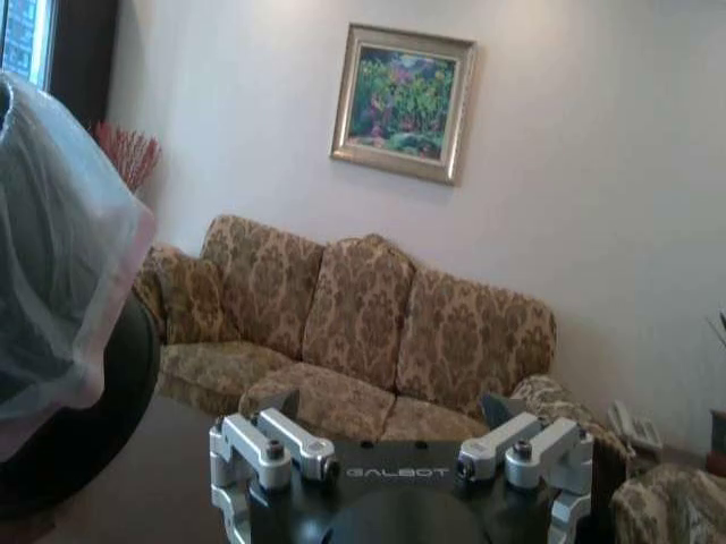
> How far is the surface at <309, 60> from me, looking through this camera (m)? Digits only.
2.4
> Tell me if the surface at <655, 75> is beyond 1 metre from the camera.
Yes.
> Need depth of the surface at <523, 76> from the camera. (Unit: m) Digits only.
2.1
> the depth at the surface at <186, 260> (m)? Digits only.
1.9
